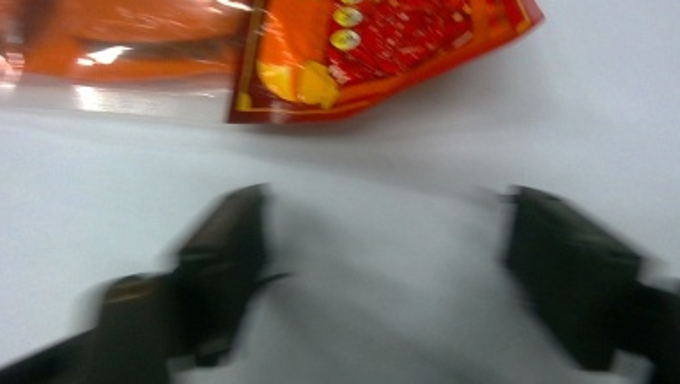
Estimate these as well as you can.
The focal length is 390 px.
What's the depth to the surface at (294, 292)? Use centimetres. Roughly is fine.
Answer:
About 11 centimetres
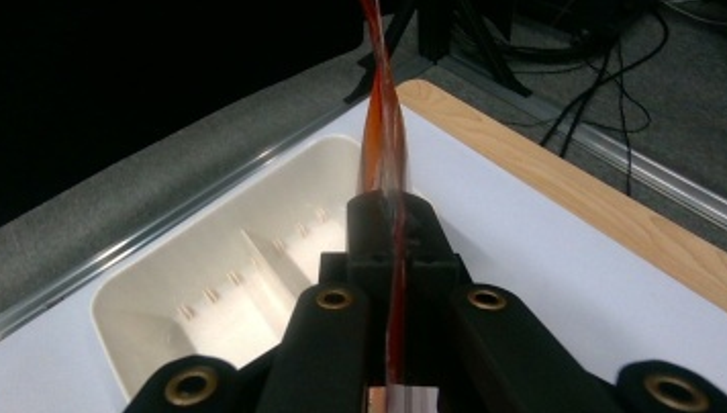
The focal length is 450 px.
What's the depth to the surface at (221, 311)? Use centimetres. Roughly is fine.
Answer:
About 38 centimetres
